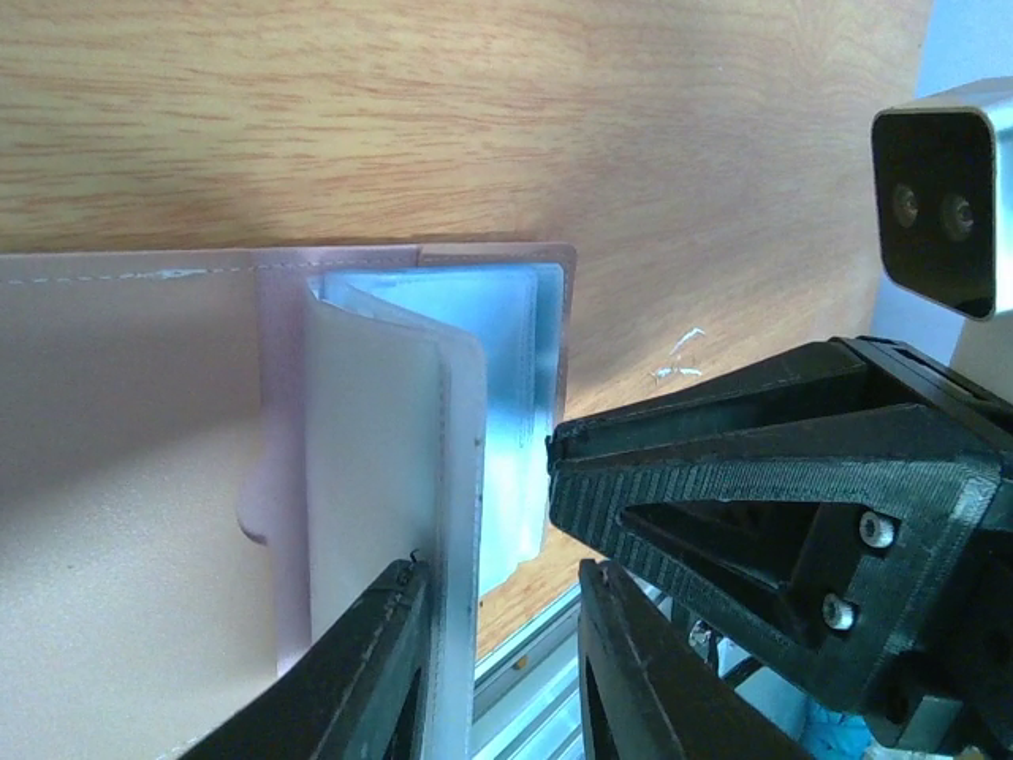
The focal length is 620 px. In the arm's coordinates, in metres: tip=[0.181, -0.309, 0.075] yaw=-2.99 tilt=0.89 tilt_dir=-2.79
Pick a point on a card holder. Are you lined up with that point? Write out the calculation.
Card holder: pixel (174, 379)
Where the gripper would land, going straight down: (382, 528)
Gap right in the picture ≈ -0.019 m
Gap up in the picture ≈ 0.025 m
Picture right, in the arm's axes = (cos(yaw), sin(yaw)) = (cos(-2.99), sin(-2.99)) = (-0.989, -0.151)
Picture up, in the arm's axes = (-sin(yaw), cos(yaw)) = (0.151, -0.989)
Move = gap right * picture right + gap up * picture up = -0.019 * (-0.989, -0.151) + 0.025 * (0.151, -0.989) = (0.023, -0.022) m
Target = tip + move = (0.181, -0.309) + (0.023, -0.022) = (0.204, -0.331) m
Distance to move = sqrt(0.023^2 + (-0.022)^2) = 0.032 m
Lined up (within 0.02 m)? 0.032 >= 0.02, so no
